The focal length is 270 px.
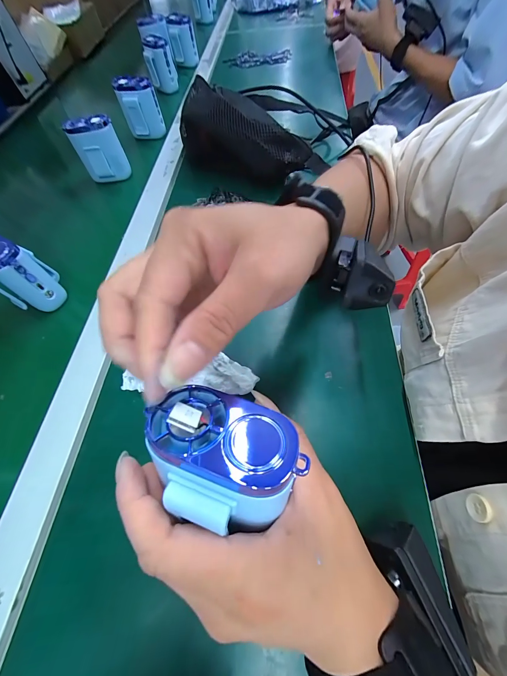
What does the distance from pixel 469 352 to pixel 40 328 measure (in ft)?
1.428

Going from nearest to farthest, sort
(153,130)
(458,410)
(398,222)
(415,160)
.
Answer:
1. (458,410)
2. (415,160)
3. (398,222)
4. (153,130)

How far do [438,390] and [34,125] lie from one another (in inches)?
40.42

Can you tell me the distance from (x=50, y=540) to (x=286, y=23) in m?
1.294

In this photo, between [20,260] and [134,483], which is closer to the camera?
[134,483]

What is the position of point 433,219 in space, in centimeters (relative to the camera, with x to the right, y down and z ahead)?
(15.2, -10.0, 22.8)

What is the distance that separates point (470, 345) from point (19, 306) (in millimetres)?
442

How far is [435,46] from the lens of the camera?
57.7cm

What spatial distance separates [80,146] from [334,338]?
1.571ft

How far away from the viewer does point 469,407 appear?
17.5cm

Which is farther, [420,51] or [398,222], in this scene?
[420,51]

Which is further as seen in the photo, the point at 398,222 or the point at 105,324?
the point at 398,222

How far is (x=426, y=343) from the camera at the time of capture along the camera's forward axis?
20.5cm

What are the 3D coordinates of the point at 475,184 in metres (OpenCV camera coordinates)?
(0.153, -0.106, 0.187)

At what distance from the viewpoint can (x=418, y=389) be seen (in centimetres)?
21.4

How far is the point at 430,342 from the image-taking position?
0.200 meters

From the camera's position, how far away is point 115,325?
0.434 feet

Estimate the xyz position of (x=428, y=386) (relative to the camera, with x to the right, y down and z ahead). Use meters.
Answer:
(0.131, 0.036, 0.203)

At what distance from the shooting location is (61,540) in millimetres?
216

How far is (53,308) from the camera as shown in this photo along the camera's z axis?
334 mm

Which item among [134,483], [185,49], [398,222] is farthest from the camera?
[185,49]

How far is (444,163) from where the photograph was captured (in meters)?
0.211

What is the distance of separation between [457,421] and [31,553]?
333 mm
